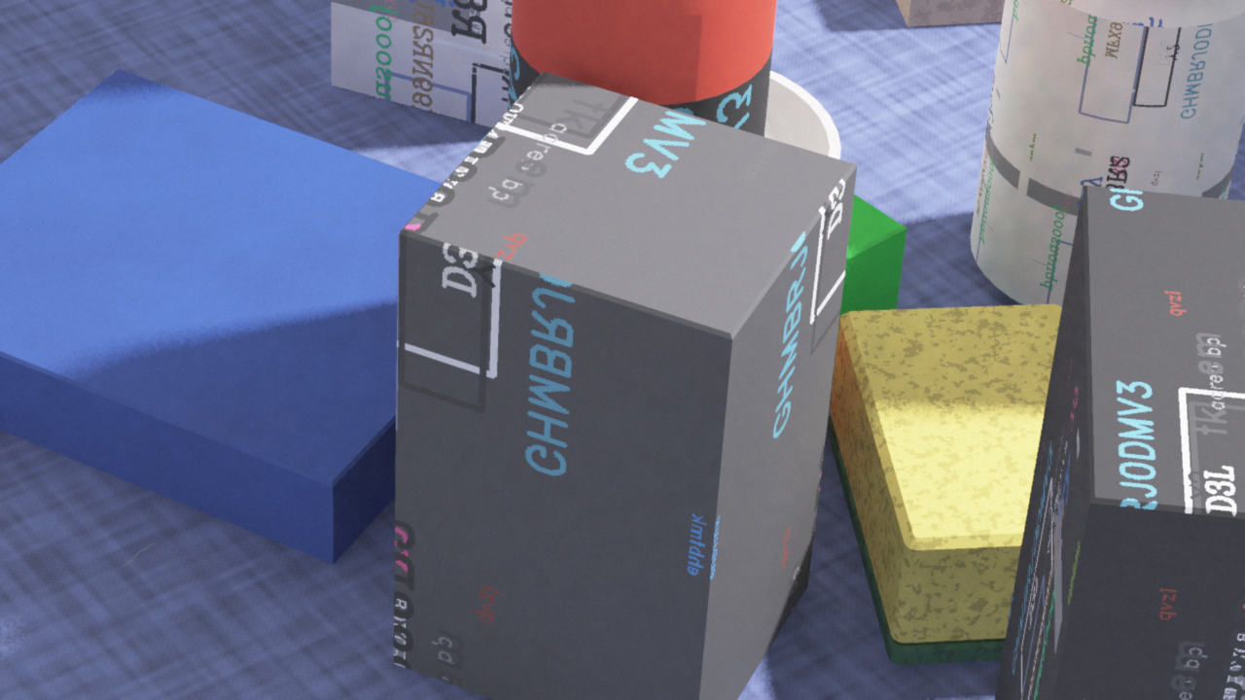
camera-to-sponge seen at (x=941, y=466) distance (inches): 29.2
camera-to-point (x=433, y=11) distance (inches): 35.1
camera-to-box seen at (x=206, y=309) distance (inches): 31.3
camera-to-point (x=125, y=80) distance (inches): 34.3
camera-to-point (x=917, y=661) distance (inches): 29.3
